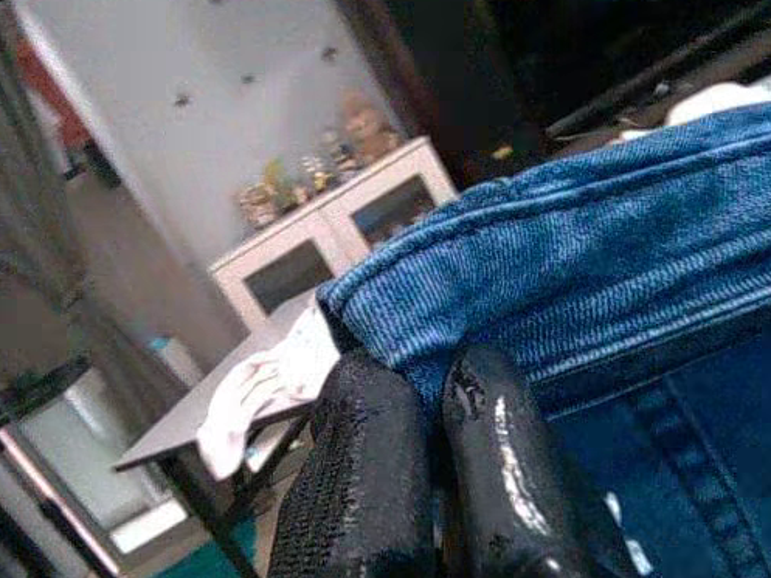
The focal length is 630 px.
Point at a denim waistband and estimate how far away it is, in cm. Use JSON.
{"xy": [598, 254], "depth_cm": 10.4}
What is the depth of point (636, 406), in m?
0.12
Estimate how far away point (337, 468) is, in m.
0.07
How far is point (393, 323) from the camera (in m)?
0.09
